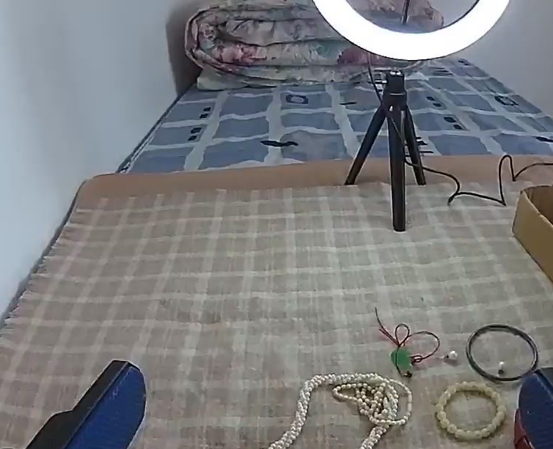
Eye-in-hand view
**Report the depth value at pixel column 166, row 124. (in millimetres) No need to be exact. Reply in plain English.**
Close to 1064 mm.

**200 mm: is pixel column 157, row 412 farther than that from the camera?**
yes

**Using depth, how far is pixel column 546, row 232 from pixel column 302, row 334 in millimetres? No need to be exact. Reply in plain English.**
I get 291 mm.

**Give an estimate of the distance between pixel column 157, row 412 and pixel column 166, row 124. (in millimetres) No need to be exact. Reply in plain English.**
It's about 834 mm.

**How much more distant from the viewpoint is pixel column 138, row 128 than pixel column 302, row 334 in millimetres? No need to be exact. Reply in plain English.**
Pixel column 138, row 128 is farther by 561 mm.

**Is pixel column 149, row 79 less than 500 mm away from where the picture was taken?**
no

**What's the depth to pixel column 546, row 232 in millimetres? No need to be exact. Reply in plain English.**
It's about 437 mm away.

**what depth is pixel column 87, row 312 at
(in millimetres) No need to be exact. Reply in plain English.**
Maybe 464 mm.

